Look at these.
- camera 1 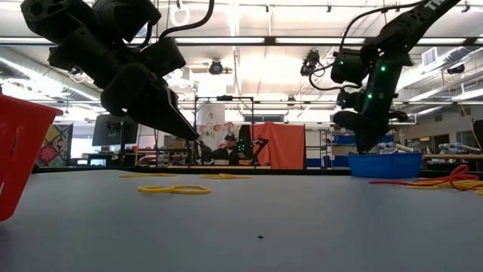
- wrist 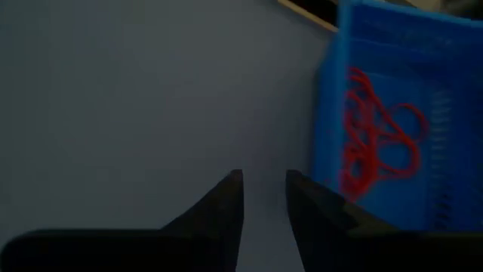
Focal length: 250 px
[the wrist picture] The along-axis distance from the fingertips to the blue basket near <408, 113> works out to 0.091 m.
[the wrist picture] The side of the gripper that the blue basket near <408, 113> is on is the right.
